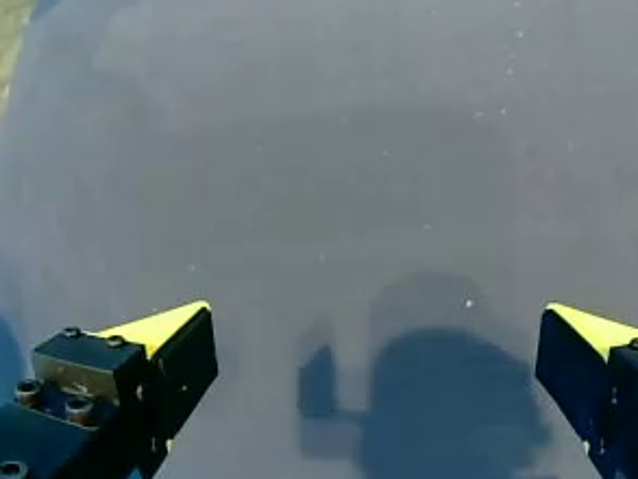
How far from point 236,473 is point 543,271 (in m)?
0.218

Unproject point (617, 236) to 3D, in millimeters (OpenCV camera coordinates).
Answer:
(170, 5, 225)

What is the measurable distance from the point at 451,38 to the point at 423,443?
25.1 cm

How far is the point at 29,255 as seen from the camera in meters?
0.319

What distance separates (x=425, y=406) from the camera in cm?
23.8

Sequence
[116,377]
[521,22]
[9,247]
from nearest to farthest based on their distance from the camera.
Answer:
1. [116,377]
2. [521,22]
3. [9,247]

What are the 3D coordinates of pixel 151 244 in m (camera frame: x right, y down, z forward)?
(-0.112, 0.007, 0.293)

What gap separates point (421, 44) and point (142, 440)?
0.273 m

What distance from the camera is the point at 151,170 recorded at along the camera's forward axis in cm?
30.3

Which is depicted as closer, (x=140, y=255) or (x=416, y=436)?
(x=416, y=436)

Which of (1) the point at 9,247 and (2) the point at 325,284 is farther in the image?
(1) the point at 9,247

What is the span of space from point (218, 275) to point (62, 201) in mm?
152

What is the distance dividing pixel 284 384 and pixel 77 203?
201mm

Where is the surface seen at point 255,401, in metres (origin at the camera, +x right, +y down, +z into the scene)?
(-0.039, 0.097, 0.260)

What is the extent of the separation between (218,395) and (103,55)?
0.927ft

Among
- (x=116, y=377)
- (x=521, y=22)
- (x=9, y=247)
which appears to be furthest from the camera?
(x=9, y=247)

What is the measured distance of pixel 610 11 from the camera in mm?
243

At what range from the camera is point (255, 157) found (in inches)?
11.24

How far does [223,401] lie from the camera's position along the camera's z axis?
0.868 feet

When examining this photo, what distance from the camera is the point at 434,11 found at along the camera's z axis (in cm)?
27.4

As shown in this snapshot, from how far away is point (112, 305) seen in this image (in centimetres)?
29.3

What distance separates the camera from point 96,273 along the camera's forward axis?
0.984 ft

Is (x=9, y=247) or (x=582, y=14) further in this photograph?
(x=9, y=247)
